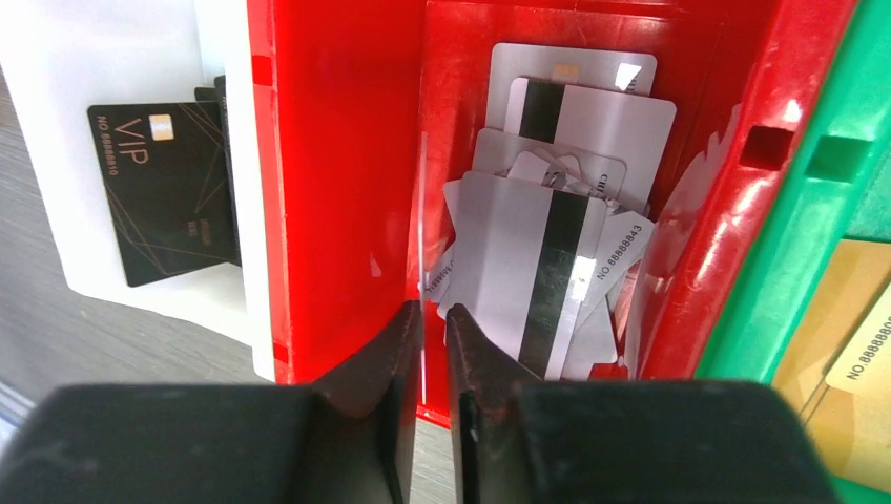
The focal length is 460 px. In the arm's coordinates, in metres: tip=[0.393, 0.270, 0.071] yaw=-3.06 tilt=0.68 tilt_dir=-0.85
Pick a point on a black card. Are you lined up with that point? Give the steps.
Black card: at (159, 141)
Where the gripper would land, going straight down: (481, 266)
Gap right in the image ≈ -0.146 m
Gap up in the image ≈ 0.047 m
Image right, in the arm's axes = (cos(yaw), sin(yaw)) = (cos(-3.06), sin(-3.06)) = (-0.997, -0.082)
Image up, in the arm's axes = (-sin(yaw), cos(yaw)) = (0.082, -0.997)
Move = gap right × image right + gap up × image up = -0.146 × (-0.997, -0.082) + 0.047 × (0.082, -0.997) = (0.149, -0.035) m
Goal = tip + move = (0.393, 0.270) + (0.149, -0.035) = (0.542, 0.235) m
Distance to move = √(0.149² + (-0.035)²) = 0.153 m
Lined up (within 0.02 m)? 0.153 ≥ 0.02, so no
